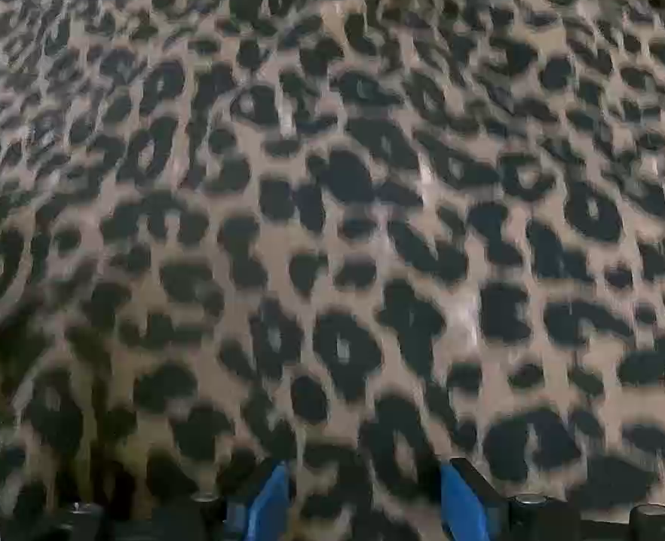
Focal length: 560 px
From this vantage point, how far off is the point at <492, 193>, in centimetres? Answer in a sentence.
In camera coordinates, the point at <492, 193> has a depth of 18.2 centimetres.
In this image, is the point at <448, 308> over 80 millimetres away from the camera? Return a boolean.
True
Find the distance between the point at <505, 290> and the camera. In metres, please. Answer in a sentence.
In this image, the depth of the point at <505, 290> is roughly 0.164 metres.
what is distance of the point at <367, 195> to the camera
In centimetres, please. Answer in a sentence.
The z-distance from the camera to the point at <367, 195> is 18.1 centimetres.
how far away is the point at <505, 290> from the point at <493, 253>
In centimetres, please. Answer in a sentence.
Going straight from the point at <493, 253> to the point at <505, 290> covers 1.3 centimetres.
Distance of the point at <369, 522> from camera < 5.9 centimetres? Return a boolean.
False
